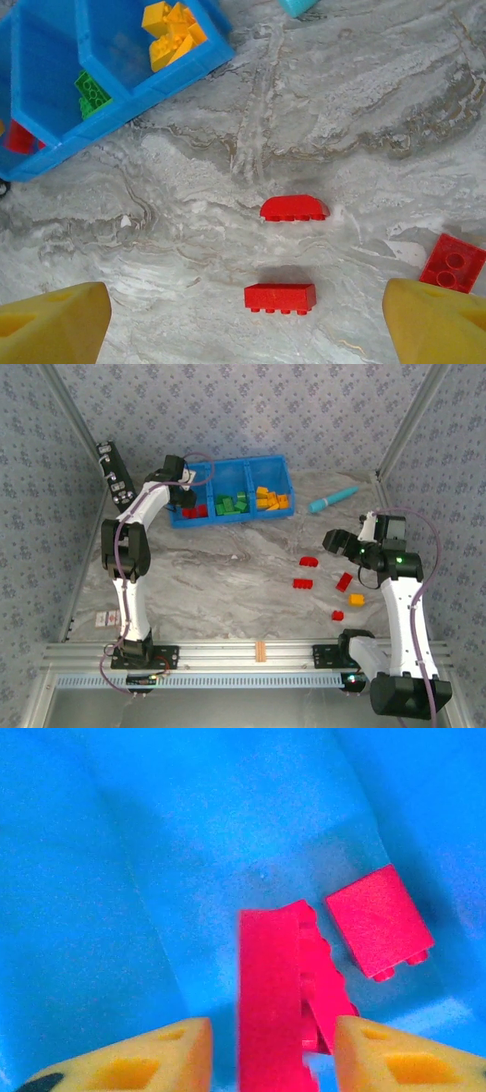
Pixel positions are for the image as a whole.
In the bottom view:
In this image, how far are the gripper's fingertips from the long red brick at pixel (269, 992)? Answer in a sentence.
The distance from the fingertips to the long red brick at pixel (269, 992) is 0.7in.
